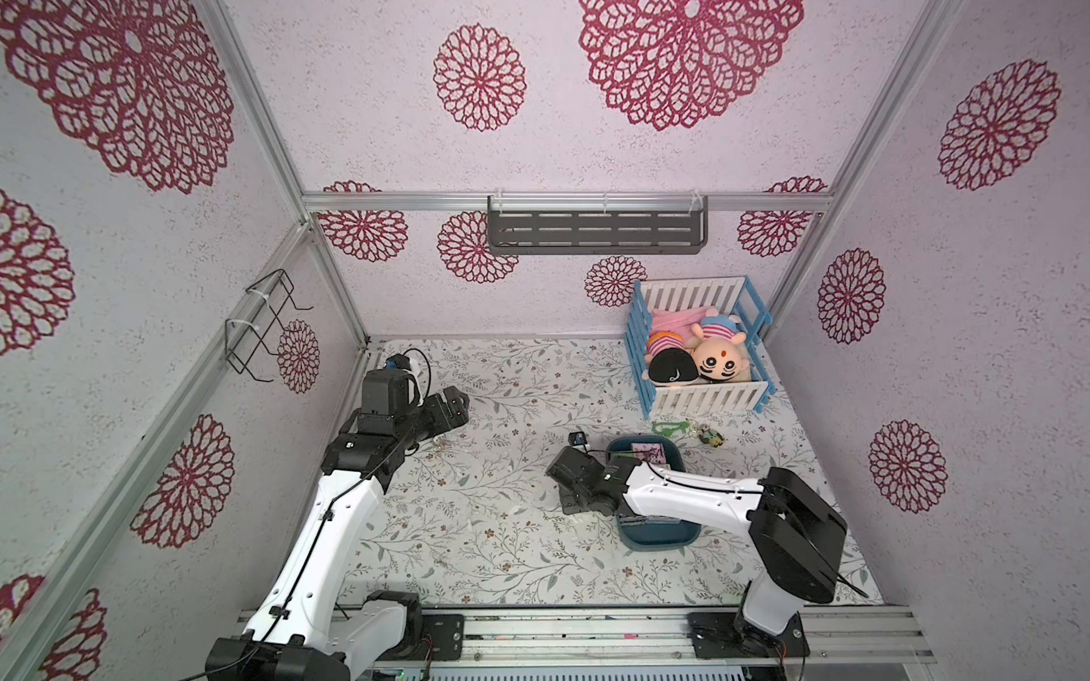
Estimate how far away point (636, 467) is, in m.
0.62
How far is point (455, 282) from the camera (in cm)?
114.5
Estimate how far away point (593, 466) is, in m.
0.68
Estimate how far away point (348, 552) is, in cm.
46.7
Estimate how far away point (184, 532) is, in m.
0.67
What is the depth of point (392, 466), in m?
0.54
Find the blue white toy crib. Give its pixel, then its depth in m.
(737, 295), 1.126 m
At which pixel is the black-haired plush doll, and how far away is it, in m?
(671, 364), 1.016 m
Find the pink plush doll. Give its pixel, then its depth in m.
(673, 327), 1.139 m
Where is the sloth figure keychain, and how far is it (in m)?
(712, 437), 1.009 m
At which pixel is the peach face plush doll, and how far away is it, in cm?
(716, 342), 104.2 cm
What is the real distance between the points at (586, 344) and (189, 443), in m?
0.91
